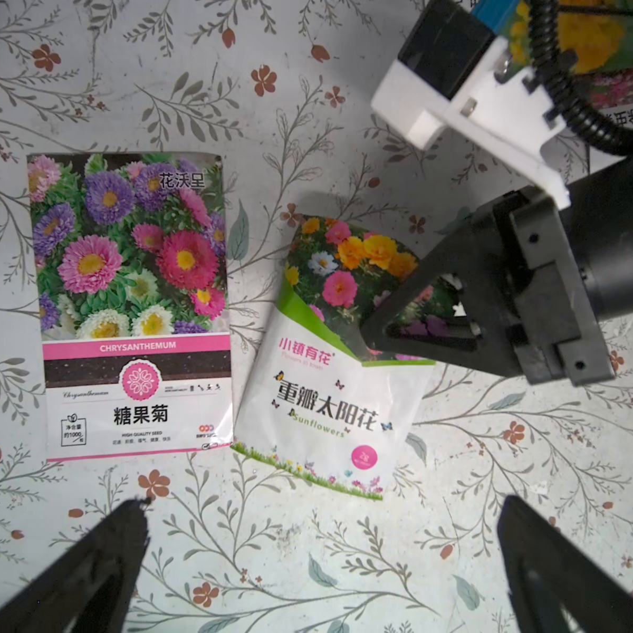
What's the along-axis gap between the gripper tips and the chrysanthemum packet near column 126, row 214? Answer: approx. 15.9cm
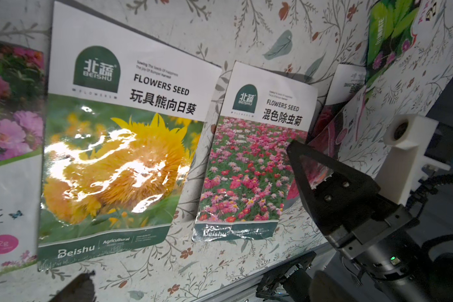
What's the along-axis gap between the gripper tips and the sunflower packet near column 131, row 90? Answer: approx. 8.8cm
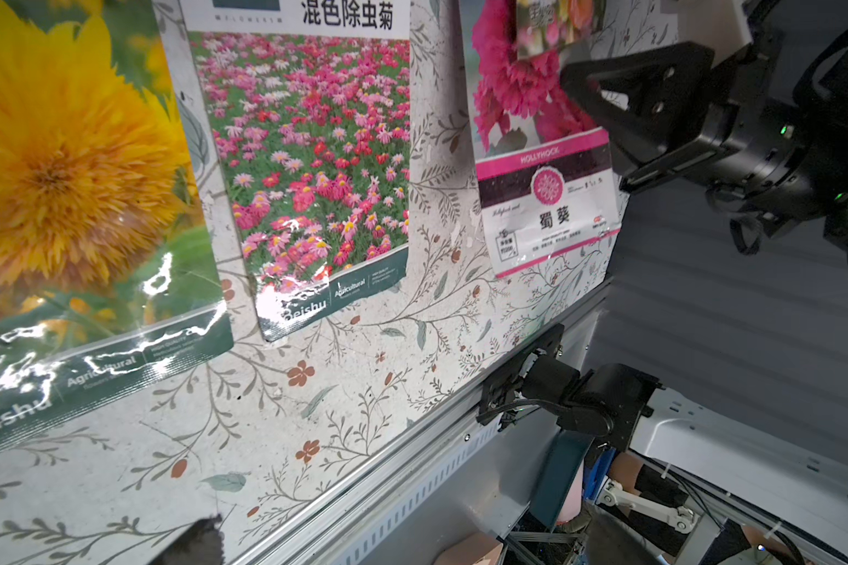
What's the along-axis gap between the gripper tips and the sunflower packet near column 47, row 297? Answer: approx. 5.9cm
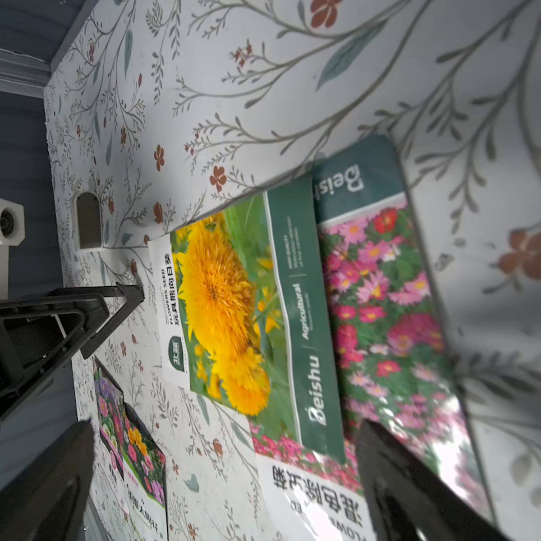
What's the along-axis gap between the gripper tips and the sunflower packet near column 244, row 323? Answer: approx. 7.8cm
